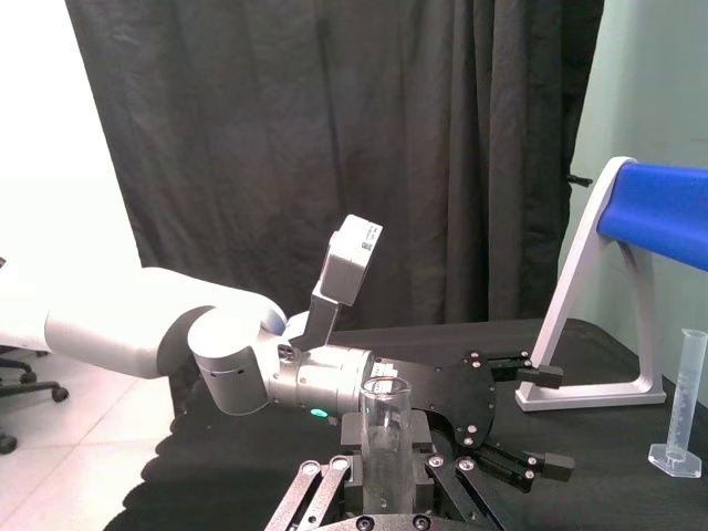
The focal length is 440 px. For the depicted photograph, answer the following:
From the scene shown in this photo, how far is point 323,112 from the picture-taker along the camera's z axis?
1.096 metres

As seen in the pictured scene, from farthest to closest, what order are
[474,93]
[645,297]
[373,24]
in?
[373,24]
[474,93]
[645,297]

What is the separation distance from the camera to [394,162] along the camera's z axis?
109.0 cm

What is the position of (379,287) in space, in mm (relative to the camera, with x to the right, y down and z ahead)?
(60, 40, 1204)

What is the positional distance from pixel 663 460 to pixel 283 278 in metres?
1.000

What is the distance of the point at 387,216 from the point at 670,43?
26.94 inches

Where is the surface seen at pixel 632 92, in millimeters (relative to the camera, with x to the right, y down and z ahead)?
(623, -411, 982)

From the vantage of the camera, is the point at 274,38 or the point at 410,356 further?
the point at 274,38

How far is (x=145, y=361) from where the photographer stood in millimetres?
368

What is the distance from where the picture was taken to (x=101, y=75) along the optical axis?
1.170 m

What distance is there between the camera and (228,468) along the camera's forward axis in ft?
1.428

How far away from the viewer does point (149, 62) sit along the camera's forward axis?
114.4 centimetres

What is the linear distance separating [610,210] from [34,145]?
1854 millimetres

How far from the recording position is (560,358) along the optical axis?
597mm

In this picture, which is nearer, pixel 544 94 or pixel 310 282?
pixel 544 94

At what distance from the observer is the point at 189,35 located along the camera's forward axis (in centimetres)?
110.5

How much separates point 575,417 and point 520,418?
6.0cm

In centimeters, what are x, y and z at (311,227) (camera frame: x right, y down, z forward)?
(-12.8, -12.4, 119.3)

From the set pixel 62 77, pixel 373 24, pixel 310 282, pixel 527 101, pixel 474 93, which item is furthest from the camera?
pixel 62 77

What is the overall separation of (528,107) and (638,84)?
15.40 inches

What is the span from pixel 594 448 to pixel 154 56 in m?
1.286

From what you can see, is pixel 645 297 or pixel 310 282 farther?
pixel 310 282

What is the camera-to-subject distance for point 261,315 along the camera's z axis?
379 millimetres
